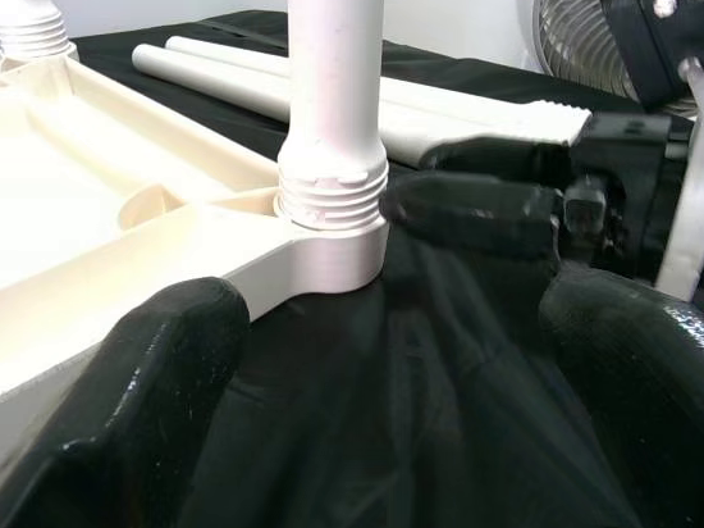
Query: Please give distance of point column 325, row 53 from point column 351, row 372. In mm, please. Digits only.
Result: 126
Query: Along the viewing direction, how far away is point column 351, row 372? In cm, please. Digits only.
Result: 21.5
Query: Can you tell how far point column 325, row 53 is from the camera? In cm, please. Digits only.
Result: 19.1
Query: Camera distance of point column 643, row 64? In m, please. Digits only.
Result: 0.150
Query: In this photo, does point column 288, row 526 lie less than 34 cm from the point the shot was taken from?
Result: yes
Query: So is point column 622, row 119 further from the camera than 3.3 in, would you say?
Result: yes
